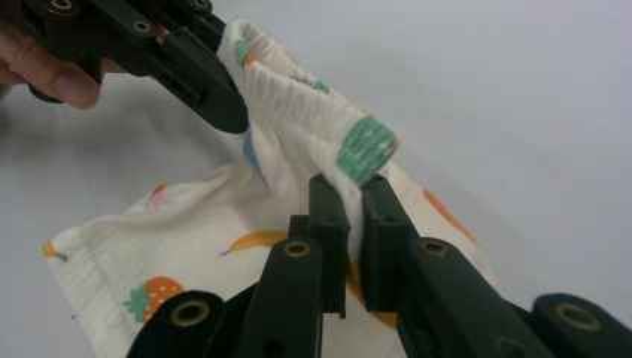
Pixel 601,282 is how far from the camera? That's 13.7 centimetres.
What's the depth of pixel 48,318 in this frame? Approximately 16.0 centimetres.
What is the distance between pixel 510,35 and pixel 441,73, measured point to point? Approximately 6.4 centimetres.
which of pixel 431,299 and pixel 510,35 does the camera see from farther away Farther: pixel 510,35
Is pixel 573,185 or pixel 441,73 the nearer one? I'd say pixel 573,185.
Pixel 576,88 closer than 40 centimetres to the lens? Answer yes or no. yes
